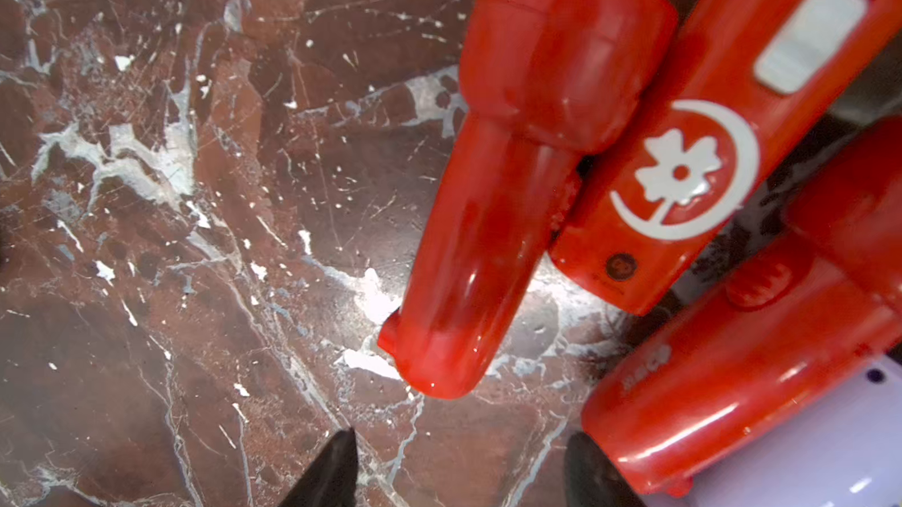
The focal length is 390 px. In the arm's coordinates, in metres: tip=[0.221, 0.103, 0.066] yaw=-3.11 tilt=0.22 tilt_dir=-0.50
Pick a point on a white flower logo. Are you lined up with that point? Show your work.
White flower logo: at (673, 182)
Where the gripper would land: (477, 365)
Offset right in the picture ≈ 0.047 m
Offset up in the picture ≈ 0.059 m
Picture right, in the arm's axes = (cos(yaw), sin(yaw)) = (cos(-3.11), sin(-3.11)) = (-1.000, -0.032)
Picture up, in the arm's axes = (-sin(yaw), cos(yaw)) = (0.032, -1.000)
Move = offset right · picture right + offset up · picture up = 0.047 · (-1.000, -0.032) + 0.059 · (0.032, -1.000) = (-0.045, -0.061) m
Target = tip + move = (0.221, 0.103) + (-0.045, -0.061) = (0.176, 0.042) m
Length of the move = √((-0.045)² + (-0.061)²) = 0.076 m
Lined up (within 0.02 m)? 0.076 ≥ 0.02, so no
